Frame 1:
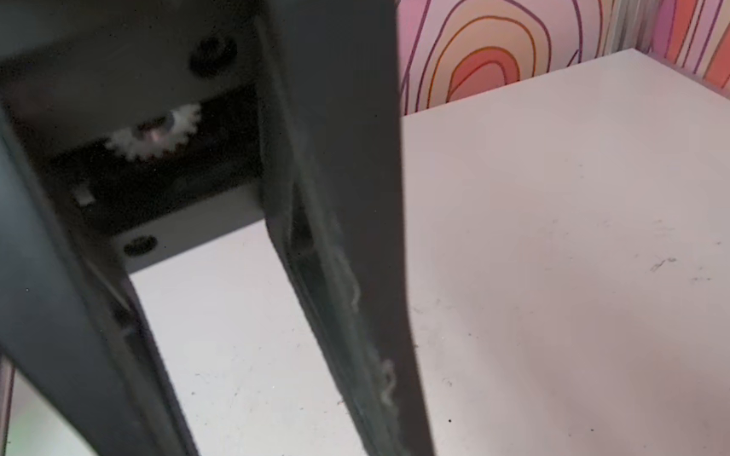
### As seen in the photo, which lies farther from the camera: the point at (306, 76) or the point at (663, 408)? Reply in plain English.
The point at (663, 408) is further.

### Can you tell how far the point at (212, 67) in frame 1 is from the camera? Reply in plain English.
About 3.7 inches from the camera.

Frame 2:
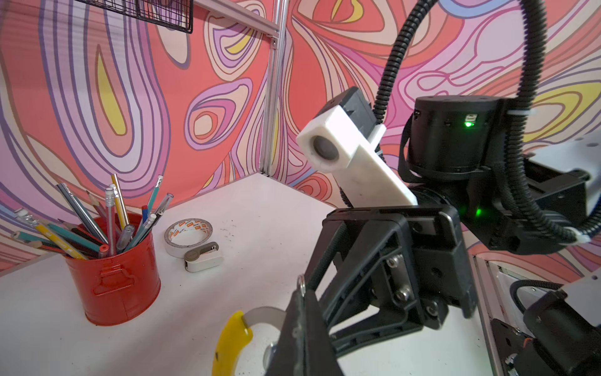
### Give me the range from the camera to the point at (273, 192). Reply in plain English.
The depth is 27.8 inches.

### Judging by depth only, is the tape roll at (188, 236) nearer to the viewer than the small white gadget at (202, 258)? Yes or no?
No.

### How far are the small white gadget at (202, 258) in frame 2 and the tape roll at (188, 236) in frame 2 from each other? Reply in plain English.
roughly 4.1 inches

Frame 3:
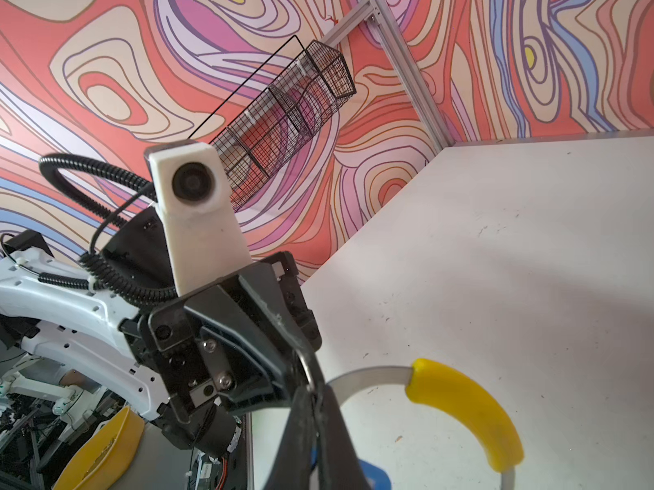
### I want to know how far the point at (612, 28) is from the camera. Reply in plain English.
I'd say 15.2 inches.

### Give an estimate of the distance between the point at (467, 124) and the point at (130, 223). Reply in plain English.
I'd say 29.3 inches.

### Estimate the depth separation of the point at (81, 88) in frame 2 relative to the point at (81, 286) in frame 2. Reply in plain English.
Approximately 4.2 inches.

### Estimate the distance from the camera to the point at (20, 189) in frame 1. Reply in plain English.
Around 2.7 inches.

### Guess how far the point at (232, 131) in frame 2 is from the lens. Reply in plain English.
I'd estimate 27.1 inches.

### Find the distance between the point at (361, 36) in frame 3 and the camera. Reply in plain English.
26.2 inches, roughly.

